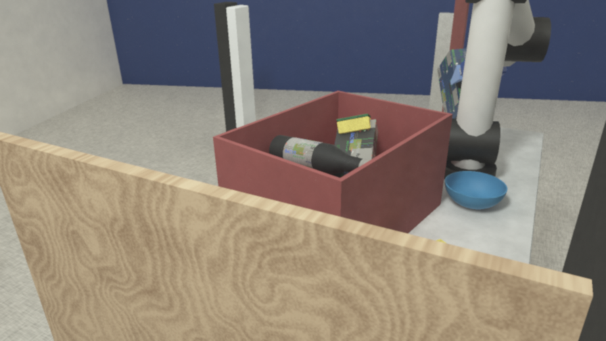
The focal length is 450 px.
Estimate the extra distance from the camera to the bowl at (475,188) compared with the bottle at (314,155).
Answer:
8.8 inches.
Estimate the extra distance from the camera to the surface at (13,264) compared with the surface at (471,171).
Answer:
38.5 inches.
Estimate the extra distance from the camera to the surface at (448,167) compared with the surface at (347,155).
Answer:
11.8 inches.
